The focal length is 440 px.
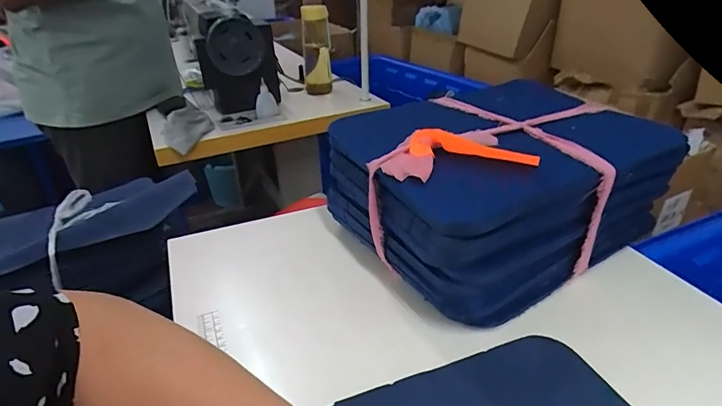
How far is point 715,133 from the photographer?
5.873ft

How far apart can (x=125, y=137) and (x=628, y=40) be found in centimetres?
212.4

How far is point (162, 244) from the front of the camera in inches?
24.14

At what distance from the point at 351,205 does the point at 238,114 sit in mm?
610

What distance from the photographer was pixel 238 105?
1016mm

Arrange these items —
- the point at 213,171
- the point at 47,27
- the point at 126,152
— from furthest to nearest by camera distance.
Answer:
the point at 213,171 > the point at 126,152 > the point at 47,27

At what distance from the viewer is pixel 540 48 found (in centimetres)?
227.6

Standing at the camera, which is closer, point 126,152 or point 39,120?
point 39,120

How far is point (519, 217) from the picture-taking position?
0.385 meters

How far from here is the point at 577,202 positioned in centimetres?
42.3

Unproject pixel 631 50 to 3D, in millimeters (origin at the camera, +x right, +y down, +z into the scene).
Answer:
(1235, -697, 2018)

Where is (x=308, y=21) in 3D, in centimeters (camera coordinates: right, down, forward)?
(-12.7, -43.4, 105.8)

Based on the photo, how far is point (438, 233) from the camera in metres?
0.396

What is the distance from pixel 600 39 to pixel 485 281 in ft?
7.155

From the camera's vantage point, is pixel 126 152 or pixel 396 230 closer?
pixel 396 230

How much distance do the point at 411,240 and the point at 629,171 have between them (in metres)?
0.231

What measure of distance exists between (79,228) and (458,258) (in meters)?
0.488

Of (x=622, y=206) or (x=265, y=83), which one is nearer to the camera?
(x=622, y=206)

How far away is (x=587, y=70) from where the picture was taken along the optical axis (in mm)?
2177

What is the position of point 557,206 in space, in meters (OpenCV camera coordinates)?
(0.180, 0.004, 0.405)

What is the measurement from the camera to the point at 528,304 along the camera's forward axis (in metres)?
0.441

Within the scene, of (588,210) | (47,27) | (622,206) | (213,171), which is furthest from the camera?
(213,171)

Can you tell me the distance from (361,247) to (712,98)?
2025mm
